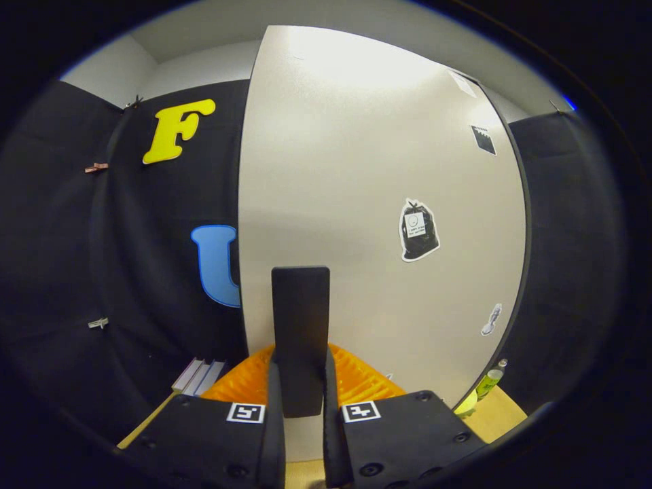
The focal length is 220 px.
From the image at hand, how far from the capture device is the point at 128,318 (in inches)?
22.30

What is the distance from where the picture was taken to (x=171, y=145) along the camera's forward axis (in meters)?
0.602

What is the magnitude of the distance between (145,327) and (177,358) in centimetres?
20.5

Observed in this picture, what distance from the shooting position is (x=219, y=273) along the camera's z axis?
26.69 inches

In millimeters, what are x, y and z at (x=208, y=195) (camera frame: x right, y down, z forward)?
(-390, -194, 662)

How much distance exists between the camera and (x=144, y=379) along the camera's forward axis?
0.542 metres

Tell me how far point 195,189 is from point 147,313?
0.578 m

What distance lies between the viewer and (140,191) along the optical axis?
58.7 cm

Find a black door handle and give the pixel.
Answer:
(301,326)

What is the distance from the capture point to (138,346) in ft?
1.908

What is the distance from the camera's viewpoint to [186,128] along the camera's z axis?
0.611 m

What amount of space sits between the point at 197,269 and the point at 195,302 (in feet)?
0.457

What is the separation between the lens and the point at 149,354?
611 millimetres

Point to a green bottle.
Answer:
(490,382)

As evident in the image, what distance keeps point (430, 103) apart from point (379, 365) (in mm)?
289

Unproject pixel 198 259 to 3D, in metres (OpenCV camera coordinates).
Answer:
(-0.431, 0.057, 0.668)
